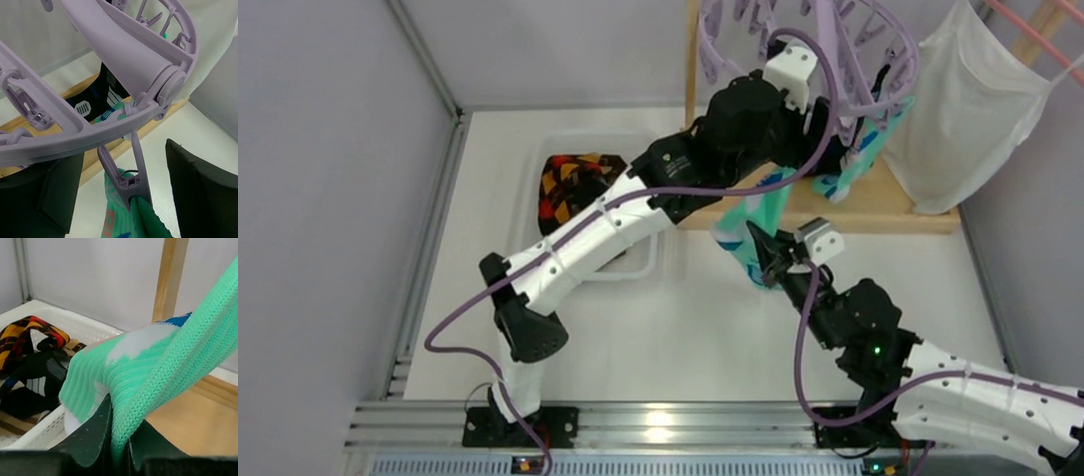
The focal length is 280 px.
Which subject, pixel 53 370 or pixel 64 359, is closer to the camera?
pixel 53 370

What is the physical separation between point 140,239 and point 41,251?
34.2 cm

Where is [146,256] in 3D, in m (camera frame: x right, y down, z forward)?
(0.069, -0.245, 0.680)

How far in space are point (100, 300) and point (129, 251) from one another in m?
0.176

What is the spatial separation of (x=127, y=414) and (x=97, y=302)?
76.1 centimetres

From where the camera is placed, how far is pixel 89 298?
838 millimetres

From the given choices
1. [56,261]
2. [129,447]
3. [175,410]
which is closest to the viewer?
[129,447]

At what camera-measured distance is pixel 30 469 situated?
0.110 feet

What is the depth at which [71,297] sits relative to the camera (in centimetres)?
87.5

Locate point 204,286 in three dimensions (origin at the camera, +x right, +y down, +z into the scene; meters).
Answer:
(0.198, -0.163, 0.639)

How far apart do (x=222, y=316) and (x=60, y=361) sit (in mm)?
454

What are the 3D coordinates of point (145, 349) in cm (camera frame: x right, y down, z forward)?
(1.2, -0.4, 12.2)

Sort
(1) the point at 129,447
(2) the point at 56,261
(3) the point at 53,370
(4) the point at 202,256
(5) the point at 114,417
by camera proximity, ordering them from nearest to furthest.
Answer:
(1) the point at 129,447
(5) the point at 114,417
(3) the point at 53,370
(4) the point at 202,256
(2) the point at 56,261

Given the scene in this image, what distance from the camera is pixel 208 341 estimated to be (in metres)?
0.094

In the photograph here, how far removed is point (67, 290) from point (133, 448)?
2.751ft

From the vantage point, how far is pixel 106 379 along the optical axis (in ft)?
0.422

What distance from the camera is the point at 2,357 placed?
0.512 metres

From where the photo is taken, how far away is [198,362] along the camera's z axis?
3.82 inches

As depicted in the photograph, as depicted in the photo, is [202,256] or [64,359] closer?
[64,359]

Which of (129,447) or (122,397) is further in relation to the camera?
(122,397)

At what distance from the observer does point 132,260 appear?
705mm

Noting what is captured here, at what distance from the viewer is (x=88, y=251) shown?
763 millimetres

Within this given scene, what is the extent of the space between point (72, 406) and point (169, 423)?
1.217 feet
